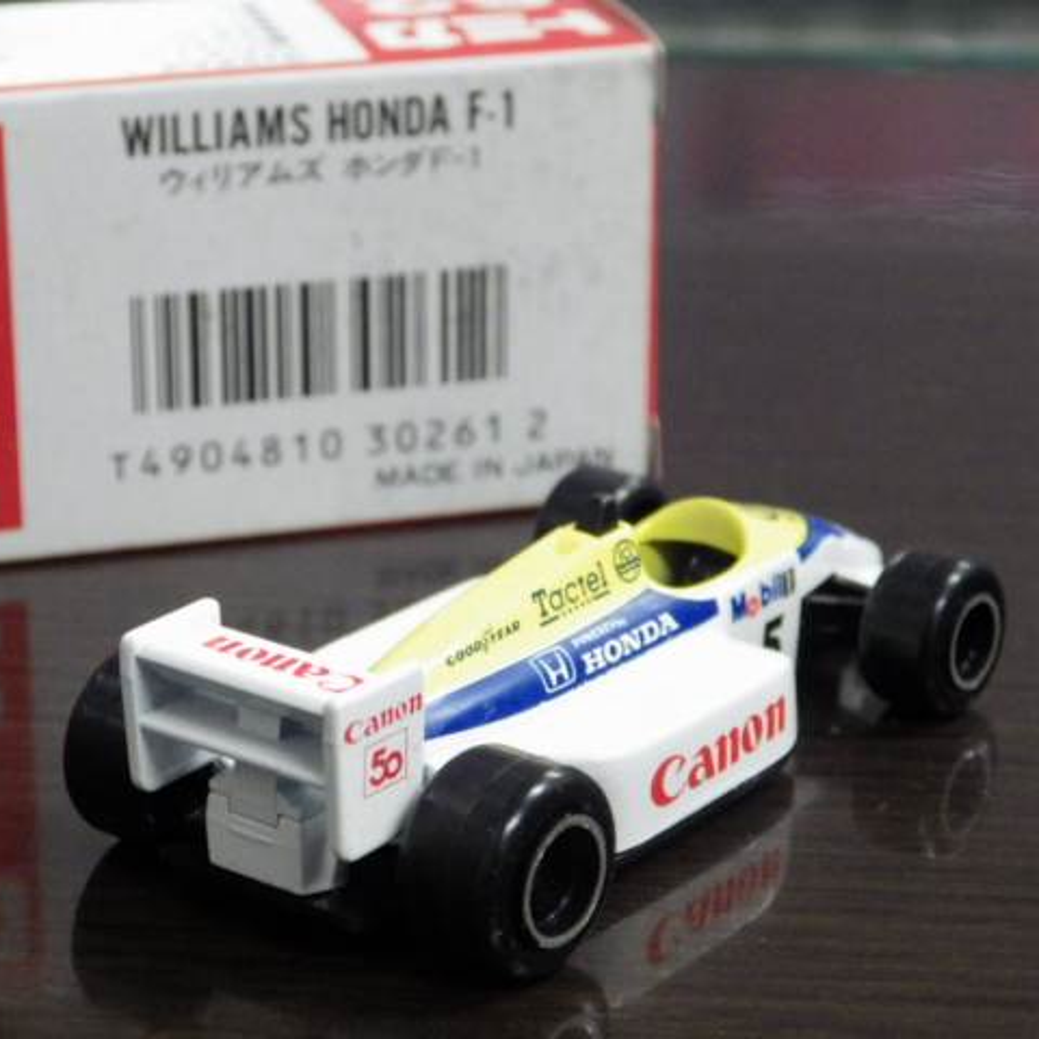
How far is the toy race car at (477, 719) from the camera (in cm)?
24.2
